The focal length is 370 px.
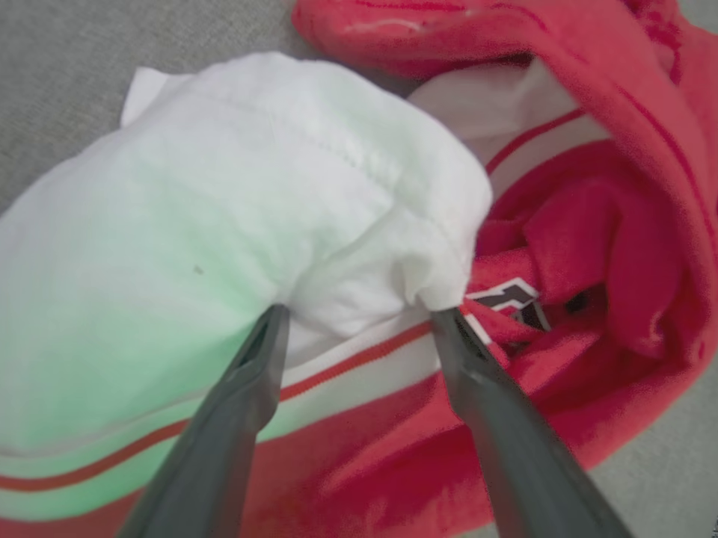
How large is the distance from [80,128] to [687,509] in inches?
14.59

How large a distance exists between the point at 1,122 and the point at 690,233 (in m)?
0.220

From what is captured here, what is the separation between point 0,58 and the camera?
11.9 centimetres

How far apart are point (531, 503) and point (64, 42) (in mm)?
189

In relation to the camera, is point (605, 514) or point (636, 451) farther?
point (636, 451)

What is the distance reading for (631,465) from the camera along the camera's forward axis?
198 millimetres

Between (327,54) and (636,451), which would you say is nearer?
(327,54)

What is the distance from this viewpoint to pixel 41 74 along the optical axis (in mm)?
122

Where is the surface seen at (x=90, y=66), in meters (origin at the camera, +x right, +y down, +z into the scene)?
(-0.096, -0.072, 0.126)

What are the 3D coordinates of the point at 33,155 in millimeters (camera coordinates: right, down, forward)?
(-108, -38, 118)

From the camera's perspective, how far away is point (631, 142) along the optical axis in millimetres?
97

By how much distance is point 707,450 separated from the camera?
0.748 feet

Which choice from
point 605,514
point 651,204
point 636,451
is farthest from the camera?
point 636,451

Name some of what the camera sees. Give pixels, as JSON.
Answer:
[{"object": "garment", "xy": [634, 224]}]

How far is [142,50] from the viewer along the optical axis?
0.431ft

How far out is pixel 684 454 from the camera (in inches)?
8.60

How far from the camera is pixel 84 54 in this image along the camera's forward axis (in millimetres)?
126
